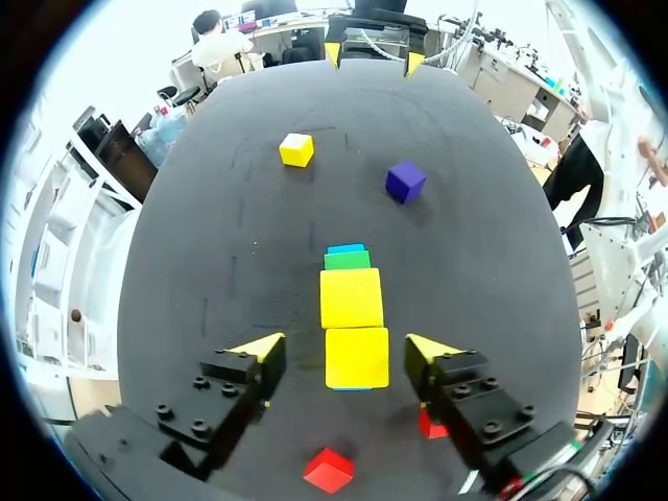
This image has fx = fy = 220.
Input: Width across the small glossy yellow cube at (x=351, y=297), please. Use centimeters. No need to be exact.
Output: 3 cm
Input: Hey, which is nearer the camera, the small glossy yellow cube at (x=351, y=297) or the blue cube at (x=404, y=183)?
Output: the small glossy yellow cube
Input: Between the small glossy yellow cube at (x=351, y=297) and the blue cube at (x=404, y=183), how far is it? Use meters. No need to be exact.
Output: 0.15 m
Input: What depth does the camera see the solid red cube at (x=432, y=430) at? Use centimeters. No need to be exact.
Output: 13 cm
